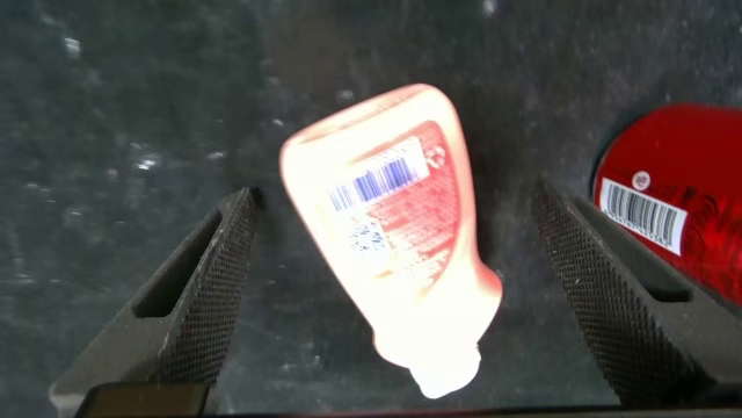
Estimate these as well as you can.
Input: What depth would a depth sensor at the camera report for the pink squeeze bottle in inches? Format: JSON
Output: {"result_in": 4.6}
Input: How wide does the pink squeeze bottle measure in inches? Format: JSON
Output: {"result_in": 1.9}
